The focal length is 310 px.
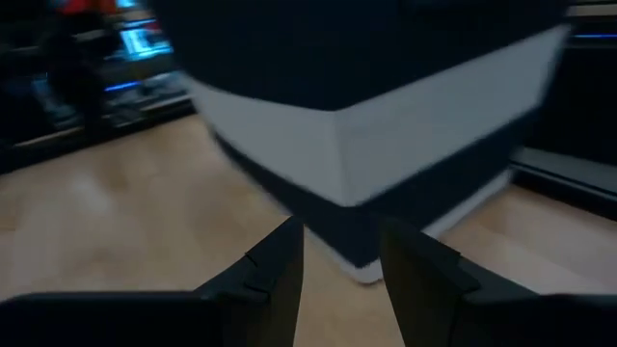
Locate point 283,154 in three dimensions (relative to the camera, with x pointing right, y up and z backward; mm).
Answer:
(-18, 14, -220)

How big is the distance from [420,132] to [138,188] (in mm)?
396

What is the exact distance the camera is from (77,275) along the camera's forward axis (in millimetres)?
308

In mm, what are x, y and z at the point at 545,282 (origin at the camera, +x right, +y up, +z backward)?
(179, -82, -237)

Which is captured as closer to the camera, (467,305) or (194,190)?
(467,305)

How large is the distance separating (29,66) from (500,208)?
0.609 m

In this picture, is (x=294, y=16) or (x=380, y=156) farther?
(x=380, y=156)

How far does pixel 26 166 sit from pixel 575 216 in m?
0.807

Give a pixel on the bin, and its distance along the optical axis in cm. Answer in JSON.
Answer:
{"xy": [387, 125], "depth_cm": 17.7}

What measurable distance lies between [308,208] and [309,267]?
7.8cm

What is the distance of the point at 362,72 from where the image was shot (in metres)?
0.151

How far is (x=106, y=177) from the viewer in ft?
1.579

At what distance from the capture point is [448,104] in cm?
20.3

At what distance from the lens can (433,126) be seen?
20.4 centimetres

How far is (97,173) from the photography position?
49.9 centimetres

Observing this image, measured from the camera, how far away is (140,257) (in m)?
0.318

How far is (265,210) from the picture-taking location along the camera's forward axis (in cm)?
35.9

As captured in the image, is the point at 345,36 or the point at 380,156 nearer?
the point at 345,36
